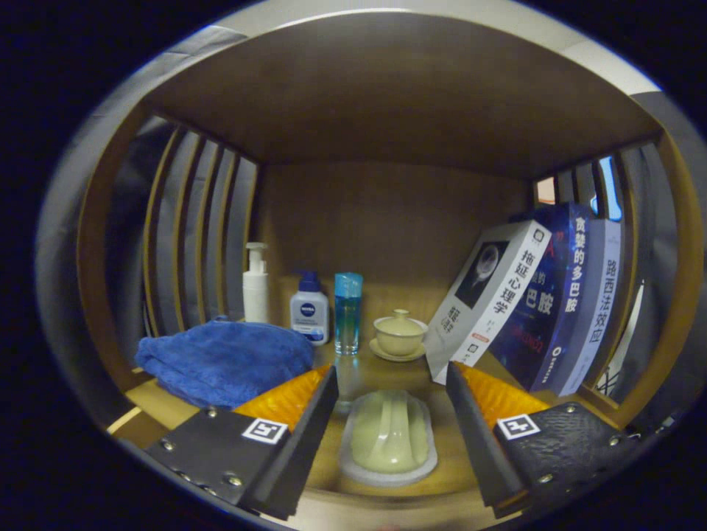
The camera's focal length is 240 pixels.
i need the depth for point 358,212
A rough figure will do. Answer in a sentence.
The camera sees point 358,212 at a depth of 41 centimeters.
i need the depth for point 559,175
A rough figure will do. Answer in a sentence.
The camera sees point 559,175 at a depth of 25 centimeters.
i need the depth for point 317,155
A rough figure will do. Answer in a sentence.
The camera sees point 317,155 at a depth of 39 centimeters.
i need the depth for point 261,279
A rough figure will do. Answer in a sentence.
The camera sees point 261,279 at a depth of 37 centimeters.
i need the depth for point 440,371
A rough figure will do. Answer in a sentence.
The camera sees point 440,371 at a depth of 25 centimeters.
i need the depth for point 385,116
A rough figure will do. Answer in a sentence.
The camera sees point 385,116 at a depth of 24 centimeters.
